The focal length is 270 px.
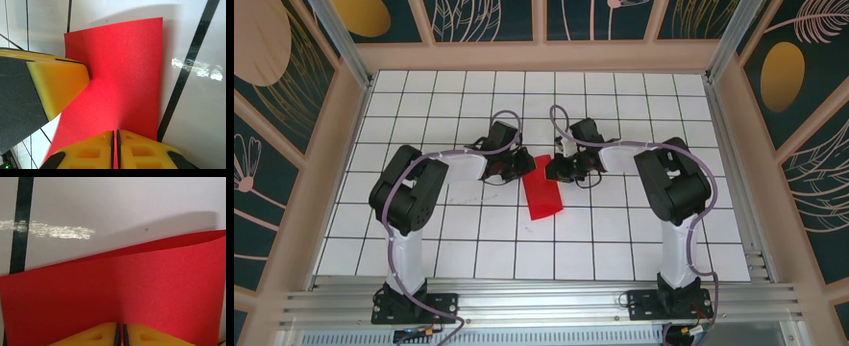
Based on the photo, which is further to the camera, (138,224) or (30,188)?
(138,224)

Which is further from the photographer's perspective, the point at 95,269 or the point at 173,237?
the point at 173,237

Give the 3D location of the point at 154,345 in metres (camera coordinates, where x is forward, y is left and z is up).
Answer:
(0.075, -0.012, -0.023)

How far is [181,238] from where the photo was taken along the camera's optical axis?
10.7 centimetres

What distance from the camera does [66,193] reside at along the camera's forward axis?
0.249 feet

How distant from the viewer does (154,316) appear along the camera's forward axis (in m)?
0.105

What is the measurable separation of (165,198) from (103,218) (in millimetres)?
28

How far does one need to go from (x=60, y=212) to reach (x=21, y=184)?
0.013 meters

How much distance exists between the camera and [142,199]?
3.64 inches

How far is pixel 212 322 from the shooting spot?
0.129 meters

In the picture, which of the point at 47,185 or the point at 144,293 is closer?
the point at 47,185

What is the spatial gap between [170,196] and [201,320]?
2.37 inches

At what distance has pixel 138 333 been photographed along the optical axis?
0.082m

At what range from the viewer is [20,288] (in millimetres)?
74

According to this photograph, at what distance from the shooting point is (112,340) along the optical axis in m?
0.078

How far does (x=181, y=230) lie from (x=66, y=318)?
5.8cm

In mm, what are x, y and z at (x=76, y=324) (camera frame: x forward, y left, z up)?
(86, 11, -20)

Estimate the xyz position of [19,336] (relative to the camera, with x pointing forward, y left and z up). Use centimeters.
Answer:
(7.7, 2.6, -2.1)

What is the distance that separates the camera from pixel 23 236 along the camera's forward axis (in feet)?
0.235

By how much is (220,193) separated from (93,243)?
0.069 m

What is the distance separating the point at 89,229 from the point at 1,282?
1.16 inches
